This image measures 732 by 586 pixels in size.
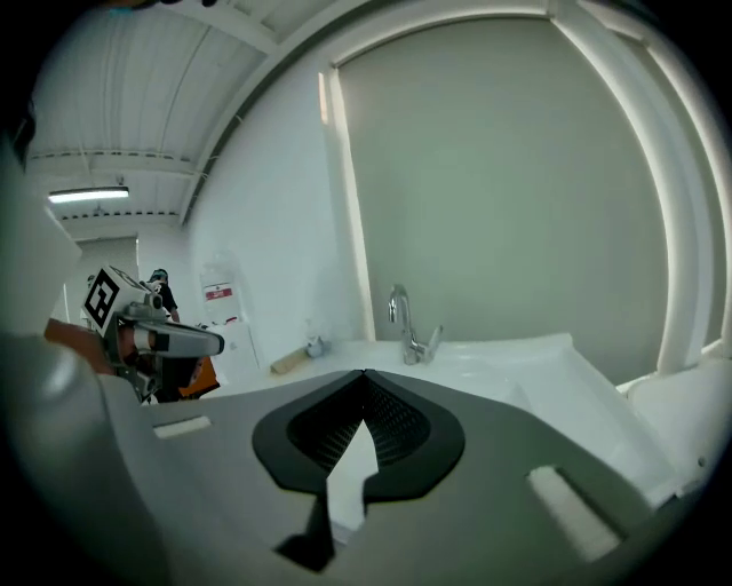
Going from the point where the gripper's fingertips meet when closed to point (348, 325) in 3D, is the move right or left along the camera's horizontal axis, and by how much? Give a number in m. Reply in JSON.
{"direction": "left", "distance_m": 0.072}

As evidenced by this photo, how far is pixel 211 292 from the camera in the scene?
0.98m

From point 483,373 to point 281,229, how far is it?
101.2cm

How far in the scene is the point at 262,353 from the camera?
3.632ft

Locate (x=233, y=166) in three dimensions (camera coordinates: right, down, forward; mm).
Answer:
(-1136, -1038, 1055)

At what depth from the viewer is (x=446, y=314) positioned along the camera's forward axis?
624 mm

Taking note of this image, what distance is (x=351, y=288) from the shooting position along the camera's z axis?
716 mm

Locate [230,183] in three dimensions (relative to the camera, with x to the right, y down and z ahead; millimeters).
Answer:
(-1165, -893, 1095)

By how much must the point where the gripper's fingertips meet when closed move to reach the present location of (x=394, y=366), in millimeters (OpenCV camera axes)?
(90, 196, 414)

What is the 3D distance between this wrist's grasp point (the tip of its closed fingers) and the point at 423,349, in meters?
0.40

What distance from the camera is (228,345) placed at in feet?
3.31

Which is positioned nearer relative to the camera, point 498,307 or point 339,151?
point 498,307

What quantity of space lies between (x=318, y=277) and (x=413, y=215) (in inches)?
18.27

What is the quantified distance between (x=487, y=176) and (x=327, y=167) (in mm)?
621

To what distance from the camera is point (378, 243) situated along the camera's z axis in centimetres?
72.6

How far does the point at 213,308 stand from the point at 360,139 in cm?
142.7

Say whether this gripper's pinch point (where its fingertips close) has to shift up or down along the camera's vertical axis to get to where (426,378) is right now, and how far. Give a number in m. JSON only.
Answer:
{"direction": "down", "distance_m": 0.202}

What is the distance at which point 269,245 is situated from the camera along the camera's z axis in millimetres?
873

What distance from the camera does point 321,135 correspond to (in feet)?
2.00

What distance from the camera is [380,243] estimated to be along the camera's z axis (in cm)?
72.0

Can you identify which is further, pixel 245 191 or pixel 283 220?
pixel 245 191

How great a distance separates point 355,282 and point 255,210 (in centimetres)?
81.1

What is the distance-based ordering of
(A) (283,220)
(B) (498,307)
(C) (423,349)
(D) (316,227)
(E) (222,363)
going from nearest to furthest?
(C) (423,349), (B) (498,307), (D) (316,227), (A) (283,220), (E) (222,363)

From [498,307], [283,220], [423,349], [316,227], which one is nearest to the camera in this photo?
[423,349]

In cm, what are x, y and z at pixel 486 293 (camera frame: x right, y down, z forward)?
(42.2, 1.6, 54.4)

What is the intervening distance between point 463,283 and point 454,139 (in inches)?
22.24

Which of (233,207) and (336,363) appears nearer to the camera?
(336,363)
